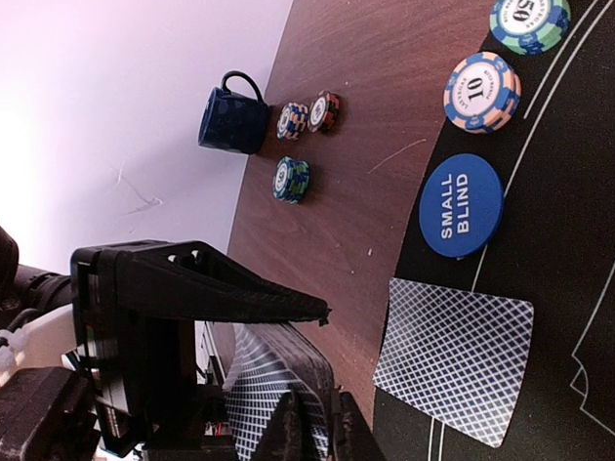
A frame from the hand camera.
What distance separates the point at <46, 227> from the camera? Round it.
About 48 cm.
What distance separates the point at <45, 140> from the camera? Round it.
About 44 cm.
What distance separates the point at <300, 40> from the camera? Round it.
About 40 cm.
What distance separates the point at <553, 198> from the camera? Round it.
About 10 cm.
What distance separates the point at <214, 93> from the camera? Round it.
About 43 cm.
